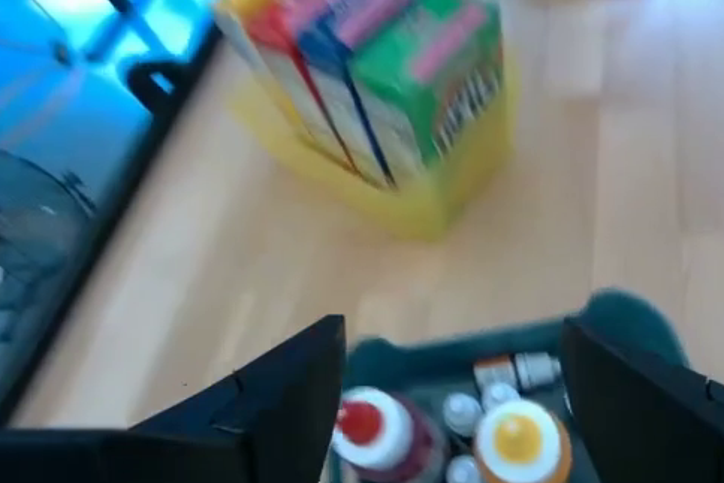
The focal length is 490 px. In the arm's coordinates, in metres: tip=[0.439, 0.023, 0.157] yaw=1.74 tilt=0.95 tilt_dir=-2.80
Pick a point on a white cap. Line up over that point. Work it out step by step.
White cap: at (459, 405)
Going straight down, the gripper lands at: (484, 414)
Gap right in the image ≈ -0.016 m
Gap up in the image ≈ 0.018 m
Image right, in the arm's axes = (cos(yaw), sin(yaw)) = (cos(1.74), sin(1.74)) = (-0.168, 0.986)
Image up, in the arm's axes = (-sin(yaw), cos(yaw)) = (-0.986, -0.168)
Move = gap right * image right + gap up * image up = -0.016 * (-0.168, 0.986) + 0.018 * (-0.986, -0.168) = (-0.015, -0.019) m
Goal = tip + move = (0.439, 0.023) + (-0.015, -0.019) = (0.424, 0.004) m
Distance to move = sqrt((-0.015)^2 + (-0.019)^2) = 0.024 m
Lined up to begin with (within 0.02 m)? 0.024 >= 0.02, so no
